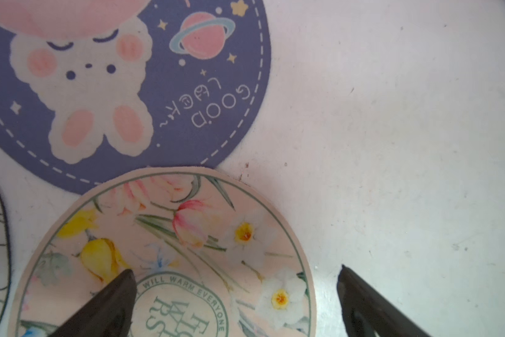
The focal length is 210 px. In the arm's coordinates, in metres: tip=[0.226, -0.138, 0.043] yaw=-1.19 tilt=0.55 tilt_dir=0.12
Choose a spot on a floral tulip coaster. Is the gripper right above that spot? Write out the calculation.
Floral tulip coaster: pixel (168, 231)
Where the gripper would land: (225, 254)
Error right in the image ≈ -0.035 m
Error up in the image ≈ 0.015 m
Image right, in the arm's axes = (cos(yaw), sin(yaw)) = (cos(-1.19), sin(-1.19)) = (0.372, -0.928)
Image up, in the arm's axes = (-sin(yaw), cos(yaw)) = (0.928, 0.372)
Move = error right · image right + error up · image up = -0.035 · (0.372, -0.928) + 0.015 · (0.928, 0.372) = (0.001, 0.038) m
Goal = tip + move = (0.226, -0.138) + (0.001, 0.038) = (0.227, -0.100) m
Length of the move = √(0.001² + 0.038²) = 0.038 m
Lined up (within 0.02 m)? 0.038 ≥ 0.02, so no
